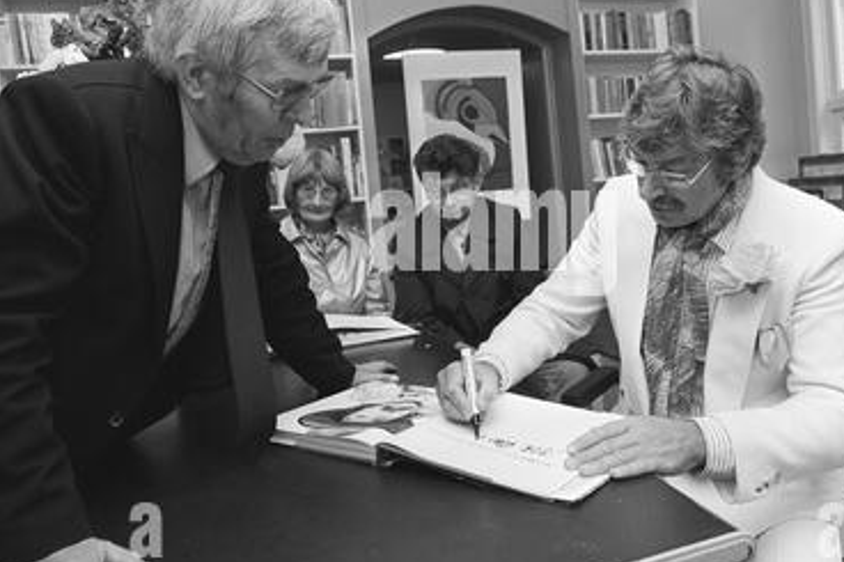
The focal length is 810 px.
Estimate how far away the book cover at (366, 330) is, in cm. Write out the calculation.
Edge pixels: (332, 330), (416, 331)
Actual span: about 18.8 cm
Span in the image = sqrt((416 - 332)^2 + (331 - 330)^2) = 84 px
Distance from the camera = focal length * actual span / span in the image = 810 * 18.8 / 84 = 181.3 cm
